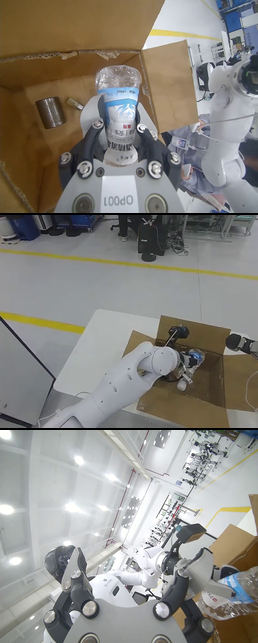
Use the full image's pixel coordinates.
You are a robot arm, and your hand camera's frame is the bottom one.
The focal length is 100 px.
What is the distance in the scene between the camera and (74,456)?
265.3cm

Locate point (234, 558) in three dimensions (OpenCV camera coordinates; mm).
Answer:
(333, 60, 283)

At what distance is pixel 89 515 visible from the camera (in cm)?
402.8

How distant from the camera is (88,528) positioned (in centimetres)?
426.1

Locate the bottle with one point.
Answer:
(239, 591)

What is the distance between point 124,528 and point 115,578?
584.6 cm

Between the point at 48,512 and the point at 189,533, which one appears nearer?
the point at 189,533

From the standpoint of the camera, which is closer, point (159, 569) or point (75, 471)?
point (159, 569)

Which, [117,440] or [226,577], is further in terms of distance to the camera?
[117,440]

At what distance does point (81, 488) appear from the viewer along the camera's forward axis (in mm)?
3253

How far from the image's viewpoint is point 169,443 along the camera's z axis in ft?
14.126

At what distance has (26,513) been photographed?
245.8 cm

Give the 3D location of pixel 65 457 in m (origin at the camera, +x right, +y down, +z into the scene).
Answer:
(-1.679, -2.237, 2.506)

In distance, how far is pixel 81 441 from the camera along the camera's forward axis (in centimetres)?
259.7

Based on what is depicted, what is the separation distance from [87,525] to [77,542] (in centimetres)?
78.7

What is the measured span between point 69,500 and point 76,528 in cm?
110.1

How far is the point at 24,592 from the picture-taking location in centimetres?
300.3

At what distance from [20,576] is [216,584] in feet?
14.489
